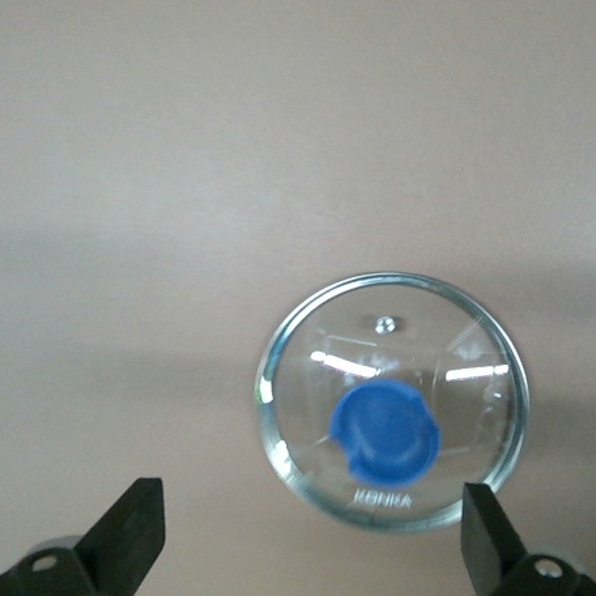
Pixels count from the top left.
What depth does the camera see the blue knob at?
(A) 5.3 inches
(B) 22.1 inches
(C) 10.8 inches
C

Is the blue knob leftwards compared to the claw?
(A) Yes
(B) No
B

